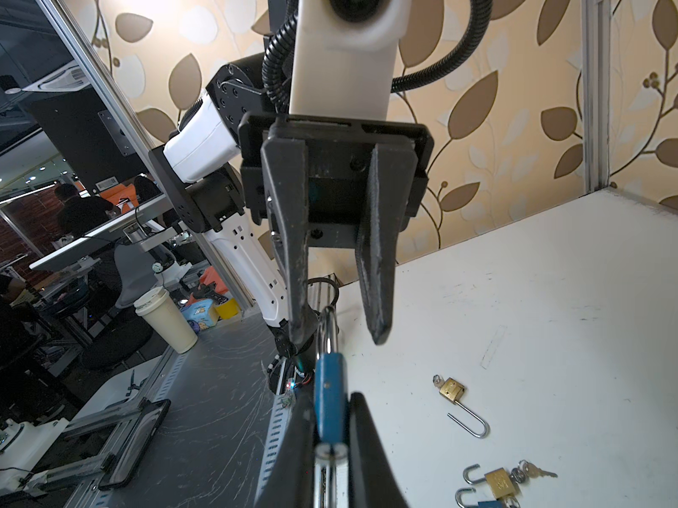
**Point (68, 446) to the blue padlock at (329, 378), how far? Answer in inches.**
40.4

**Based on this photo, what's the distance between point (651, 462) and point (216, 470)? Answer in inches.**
23.5

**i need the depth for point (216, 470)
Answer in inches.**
19.8

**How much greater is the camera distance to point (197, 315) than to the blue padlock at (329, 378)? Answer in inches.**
32.0

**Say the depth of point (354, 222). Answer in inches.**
6.8

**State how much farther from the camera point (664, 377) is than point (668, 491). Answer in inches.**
2.9

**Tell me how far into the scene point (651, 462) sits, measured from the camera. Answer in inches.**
12.3

